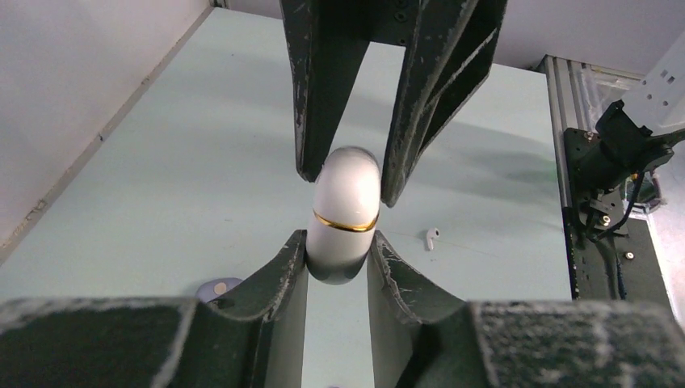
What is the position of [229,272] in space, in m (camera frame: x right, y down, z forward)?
(-0.145, 0.098, 0.435)

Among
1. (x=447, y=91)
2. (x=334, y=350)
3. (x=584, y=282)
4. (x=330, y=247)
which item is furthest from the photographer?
(x=584, y=282)

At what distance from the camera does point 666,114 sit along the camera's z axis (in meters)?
0.40

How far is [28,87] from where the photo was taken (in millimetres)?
434

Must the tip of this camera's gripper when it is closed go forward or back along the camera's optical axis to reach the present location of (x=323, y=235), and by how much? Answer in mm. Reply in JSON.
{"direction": "back", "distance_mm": 33}

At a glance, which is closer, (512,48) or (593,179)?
(593,179)

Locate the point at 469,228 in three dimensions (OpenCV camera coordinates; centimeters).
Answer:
(17.7, 4.8, 49.2)

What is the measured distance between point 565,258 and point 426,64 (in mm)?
477

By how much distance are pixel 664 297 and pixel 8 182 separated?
85.5cm

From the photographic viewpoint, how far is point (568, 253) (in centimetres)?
48.3

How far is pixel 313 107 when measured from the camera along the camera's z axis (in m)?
0.13

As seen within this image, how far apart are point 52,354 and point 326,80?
0.12 meters

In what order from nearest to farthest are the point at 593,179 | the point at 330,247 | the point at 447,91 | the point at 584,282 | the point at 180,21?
the point at 330,247, the point at 447,91, the point at 584,282, the point at 593,179, the point at 180,21

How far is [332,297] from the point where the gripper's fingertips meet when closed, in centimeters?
29.8

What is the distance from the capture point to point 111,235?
45.1 centimetres

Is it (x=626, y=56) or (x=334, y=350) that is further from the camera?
(x=626, y=56)

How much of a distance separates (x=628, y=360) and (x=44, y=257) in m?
0.57

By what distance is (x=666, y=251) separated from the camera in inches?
19.34

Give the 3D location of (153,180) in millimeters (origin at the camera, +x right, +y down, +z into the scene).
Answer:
(-277, -20, 501)

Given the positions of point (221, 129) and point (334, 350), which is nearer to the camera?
point (334, 350)

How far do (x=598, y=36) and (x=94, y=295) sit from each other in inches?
36.85

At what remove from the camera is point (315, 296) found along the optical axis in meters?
0.43

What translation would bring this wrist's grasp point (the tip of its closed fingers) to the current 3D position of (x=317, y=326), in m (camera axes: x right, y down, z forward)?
(-0.031, 0.136, 0.258)

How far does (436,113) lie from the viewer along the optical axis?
0.496 feet

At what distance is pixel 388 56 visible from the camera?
68.8cm

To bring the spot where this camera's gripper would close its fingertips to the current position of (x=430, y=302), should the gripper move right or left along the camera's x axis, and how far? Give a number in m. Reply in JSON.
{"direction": "right", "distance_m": 0.021}

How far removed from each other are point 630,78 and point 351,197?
0.86m
